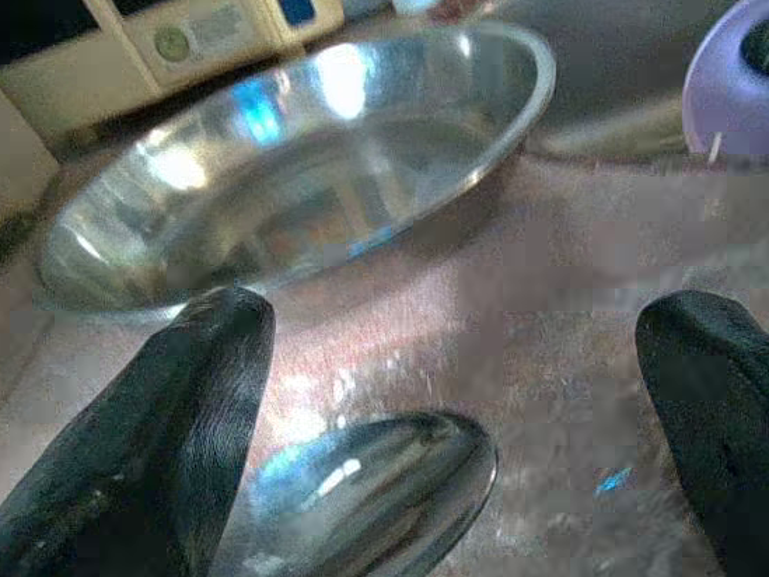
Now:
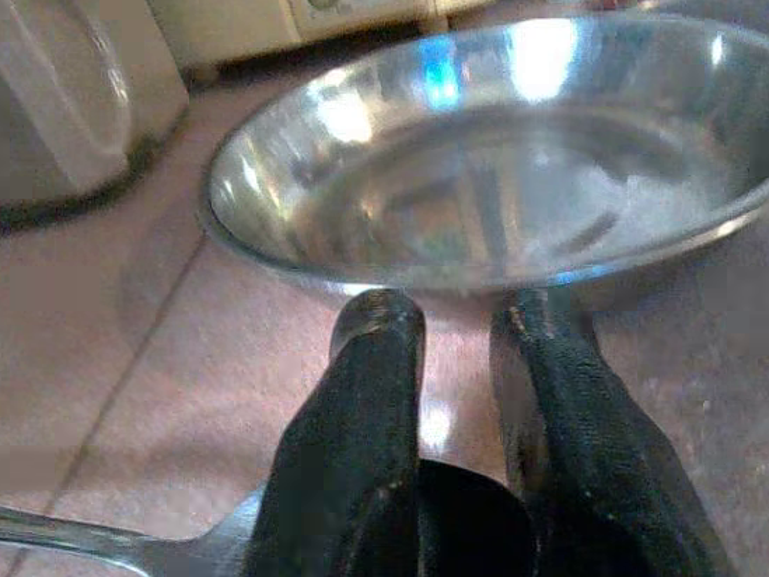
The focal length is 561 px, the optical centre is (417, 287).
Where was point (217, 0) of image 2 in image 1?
[73, 69]
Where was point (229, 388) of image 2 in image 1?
hidden
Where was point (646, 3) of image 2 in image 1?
[487, 5]
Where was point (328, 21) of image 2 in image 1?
[184, 70]
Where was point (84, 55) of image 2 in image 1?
out of view
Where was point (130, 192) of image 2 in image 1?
[6, 265]
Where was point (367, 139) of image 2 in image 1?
[203, 183]
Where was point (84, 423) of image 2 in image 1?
out of view
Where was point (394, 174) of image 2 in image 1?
[229, 209]
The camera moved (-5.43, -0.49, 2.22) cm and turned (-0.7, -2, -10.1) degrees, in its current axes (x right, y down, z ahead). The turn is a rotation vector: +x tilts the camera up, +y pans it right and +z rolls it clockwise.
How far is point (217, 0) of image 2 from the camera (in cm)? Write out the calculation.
In image 1: (73, 69)
Lens distortion: small
With the camera's turn undone = (73, 69) rotated by (0.7, 2, 10.1) degrees = (141, 11)
Parallax in x = 141 − 217 = -76 px
Pixels from centre = 141 − 417 = -276 px
Depth = (focal length × move right − pixels from centre × move ahead) ÷ parallax = (561 × (-5.43) − (-276) × 2.22) ÷ (-76) = (-3046.23 − (-612.72)) ÷ (-76) = -2433.51 ÷ (-76) = 32.0 cm
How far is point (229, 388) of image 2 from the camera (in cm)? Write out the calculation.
In image 1: hidden, so can't triangulate
Depth by eye ≈ 15.1 cm
